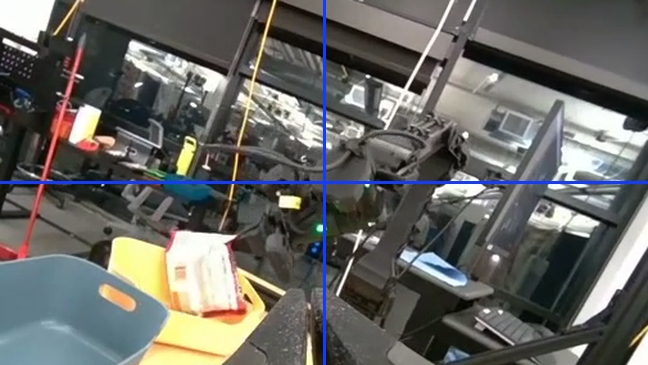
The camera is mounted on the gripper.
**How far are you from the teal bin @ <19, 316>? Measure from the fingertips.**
414 mm

